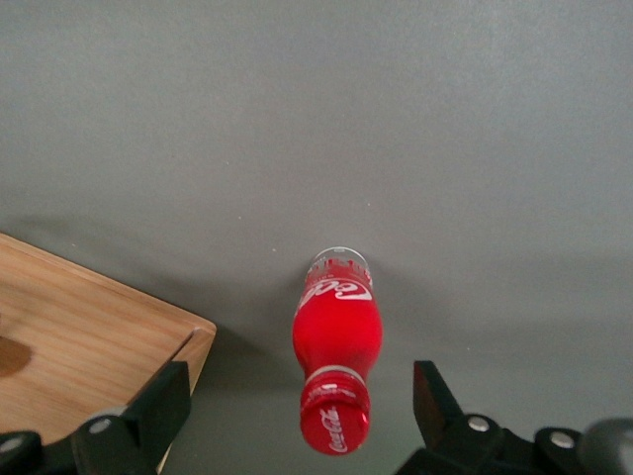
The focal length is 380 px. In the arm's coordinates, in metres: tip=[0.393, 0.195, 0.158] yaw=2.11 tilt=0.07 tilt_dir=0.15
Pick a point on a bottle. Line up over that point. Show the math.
Bottle: pixel (336, 347)
Going straight down, the gripper lands at: (306, 317)
Gap right in the picture ≈ 0.016 m
Gap up in the picture ≈ -0.006 m
Picture right, in the arm's axes = (cos(yaw), sin(yaw)) = (cos(2.11), sin(2.11)) = (-0.513, 0.858)
Picture up, in the arm's axes = (-sin(yaw), cos(yaw)) = (-0.858, -0.513)
Move = gap right × picture right + gap up × picture up = 0.016 × (-0.513, 0.858) + (-0.006) × (-0.858, -0.513) = (-0.003, 0.017) m
Target = tip + move = (0.393, 0.195) + (-0.003, 0.017) = (0.390, 0.212) m
Length of the move = √((-0.003)² + 0.017²) = 0.017 m
Lined up before the move (within 0.02 m)? 0.017 < 0.02, so yes
